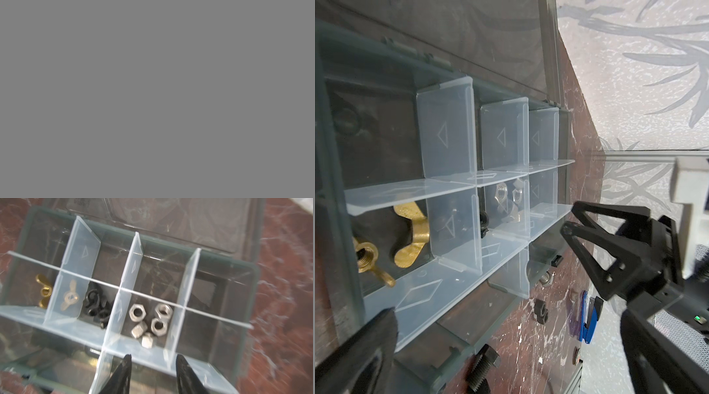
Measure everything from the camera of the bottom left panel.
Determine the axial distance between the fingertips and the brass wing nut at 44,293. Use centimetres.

9.9

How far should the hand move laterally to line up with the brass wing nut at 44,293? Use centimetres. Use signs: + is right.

-16.8

